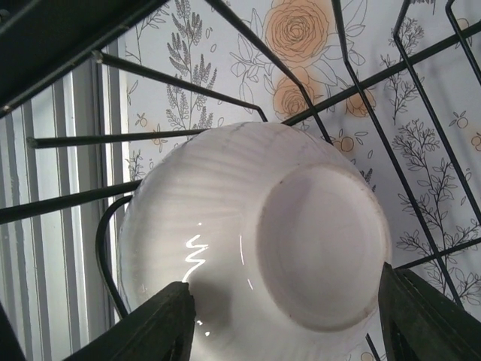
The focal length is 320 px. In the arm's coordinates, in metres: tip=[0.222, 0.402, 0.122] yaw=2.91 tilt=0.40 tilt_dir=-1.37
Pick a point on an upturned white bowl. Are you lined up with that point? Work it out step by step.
Upturned white bowl: pixel (252, 233)
Spot straight below the gripper: (284, 298)
Gap right in the image ≈ -0.008 m
Gap up in the image ≈ 0.021 m
Image right, in the arm's axes = (cos(yaw), sin(yaw)) = (cos(2.91), sin(2.91)) = (-0.973, 0.230)
Image up, in the arm's axes = (-sin(yaw), cos(yaw)) = (-0.230, -0.973)
Move = gap right × image right + gap up × image up = -0.008 × (-0.973, 0.230) + 0.021 × (-0.230, -0.973) = (0.003, -0.022) m
Goal = tip + move = (0.222, 0.402) + (0.003, -0.022) = (0.225, 0.380) m
Distance to move = √(0.003² + (-0.022)²) = 0.022 m
Lined up (within 0.02 m)? 0.022 ≥ 0.02, so no
